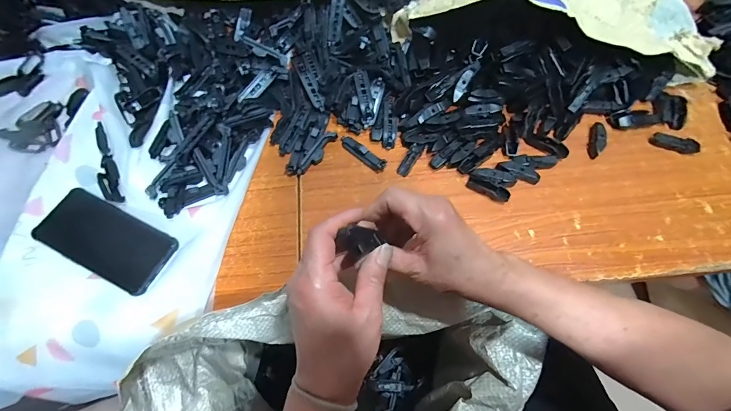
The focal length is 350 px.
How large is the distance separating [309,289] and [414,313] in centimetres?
17.8

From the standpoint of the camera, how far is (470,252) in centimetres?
28.1

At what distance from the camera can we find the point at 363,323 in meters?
0.25

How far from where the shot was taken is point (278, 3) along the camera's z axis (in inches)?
20.80

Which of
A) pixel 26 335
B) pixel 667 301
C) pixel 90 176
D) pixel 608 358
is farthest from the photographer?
pixel 667 301

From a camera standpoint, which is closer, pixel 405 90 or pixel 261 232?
pixel 261 232

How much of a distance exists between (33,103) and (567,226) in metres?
0.77

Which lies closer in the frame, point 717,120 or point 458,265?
point 458,265

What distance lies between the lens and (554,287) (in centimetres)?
28.9

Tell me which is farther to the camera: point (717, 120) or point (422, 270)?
point (717, 120)

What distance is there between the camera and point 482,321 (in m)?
0.39

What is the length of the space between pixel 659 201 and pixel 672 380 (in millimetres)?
247

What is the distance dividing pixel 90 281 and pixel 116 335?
0.07 metres

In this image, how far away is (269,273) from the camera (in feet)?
1.35

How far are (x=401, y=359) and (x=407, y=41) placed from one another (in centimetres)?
51.1

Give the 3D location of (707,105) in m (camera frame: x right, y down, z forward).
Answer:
(0.467, -0.137, 0.471)

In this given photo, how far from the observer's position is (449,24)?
49.2 centimetres

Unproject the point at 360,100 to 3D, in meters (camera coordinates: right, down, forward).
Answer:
(-0.007, -0.141, 0.465)

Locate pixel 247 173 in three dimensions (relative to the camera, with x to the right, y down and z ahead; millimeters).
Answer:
(-157, -42, 458)

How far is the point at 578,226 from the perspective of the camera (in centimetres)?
41.2

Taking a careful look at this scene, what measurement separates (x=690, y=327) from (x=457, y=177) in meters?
0.26

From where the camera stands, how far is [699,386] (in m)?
0.26

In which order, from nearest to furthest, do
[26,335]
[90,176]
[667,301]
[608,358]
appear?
[608,358] → [26,335] → [90,176] → [667,301]
